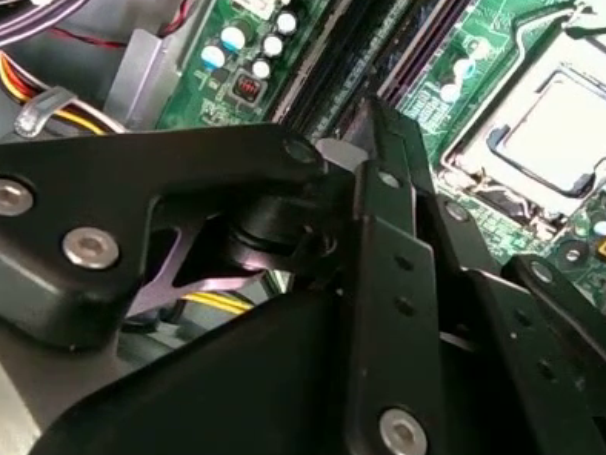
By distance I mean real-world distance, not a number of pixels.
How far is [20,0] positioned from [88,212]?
0.325ft

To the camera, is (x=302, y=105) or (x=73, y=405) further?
(x=302, y=105)

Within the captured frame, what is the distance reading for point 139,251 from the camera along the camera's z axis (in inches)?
3.07

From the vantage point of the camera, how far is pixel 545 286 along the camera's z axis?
114 mm

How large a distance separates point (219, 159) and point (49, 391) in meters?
0.046

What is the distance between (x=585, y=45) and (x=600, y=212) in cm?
6.4

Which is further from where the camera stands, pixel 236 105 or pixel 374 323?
pixel 236 105

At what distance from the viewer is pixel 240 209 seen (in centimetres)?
10.9

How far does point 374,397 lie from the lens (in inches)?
2.64

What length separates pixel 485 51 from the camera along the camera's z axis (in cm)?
18.5

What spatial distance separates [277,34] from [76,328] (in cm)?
13.3

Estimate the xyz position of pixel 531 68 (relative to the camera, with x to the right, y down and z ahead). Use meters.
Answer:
(0.071, -0.049, 0.182)

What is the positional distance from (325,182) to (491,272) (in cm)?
3.6

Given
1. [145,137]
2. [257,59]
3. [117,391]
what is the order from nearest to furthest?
[117,391] → [145,137] → [257,59]

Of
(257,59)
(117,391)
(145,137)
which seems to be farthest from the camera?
(257,59)

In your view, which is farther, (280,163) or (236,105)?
(236,105)

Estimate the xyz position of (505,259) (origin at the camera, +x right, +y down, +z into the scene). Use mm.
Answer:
(77, 12, 230)

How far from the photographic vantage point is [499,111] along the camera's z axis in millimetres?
192

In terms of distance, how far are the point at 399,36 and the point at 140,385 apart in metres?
0.145

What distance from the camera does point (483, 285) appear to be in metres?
0.098

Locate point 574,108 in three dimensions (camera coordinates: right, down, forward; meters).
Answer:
(0.086, -0.038, 0.186)

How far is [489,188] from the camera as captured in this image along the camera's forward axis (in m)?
0.210

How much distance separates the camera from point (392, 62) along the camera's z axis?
0.612ft
